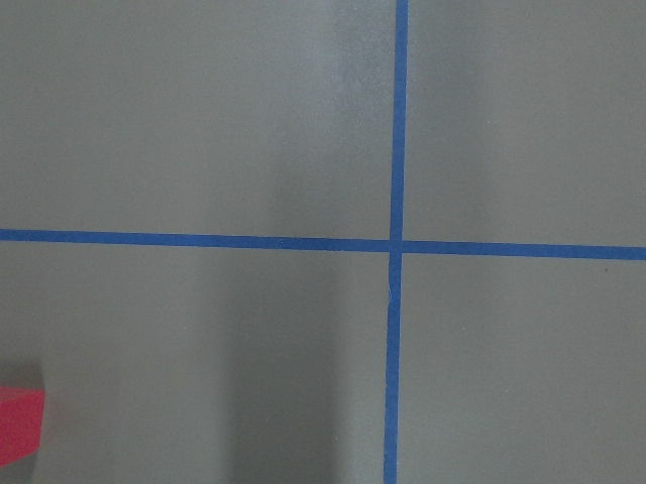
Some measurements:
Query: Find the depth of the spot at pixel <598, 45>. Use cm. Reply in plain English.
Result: Along the camera's viewing axis, the spot at pixel <598, 45> is 37.7 cm out.
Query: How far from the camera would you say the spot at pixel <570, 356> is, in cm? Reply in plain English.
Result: In camera coordinates, the spot at pixel <570, 356> has a depth of 35.7 cm.
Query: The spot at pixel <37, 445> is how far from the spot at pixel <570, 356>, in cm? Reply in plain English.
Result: The distance from the spot at pixel <570, 356> to the spot at pixel <37, 445> is 43.5 cm.
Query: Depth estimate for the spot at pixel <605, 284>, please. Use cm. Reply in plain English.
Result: The camera is separated from the spot at pixel <605, 284> by 36.0 cm.
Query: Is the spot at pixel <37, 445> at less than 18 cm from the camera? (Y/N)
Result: N
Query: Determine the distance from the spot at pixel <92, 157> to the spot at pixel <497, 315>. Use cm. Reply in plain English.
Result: The direct distance between the spot at pixel <92, 157> and the spot at pixel <497, 315> works out to 36.5 cm.
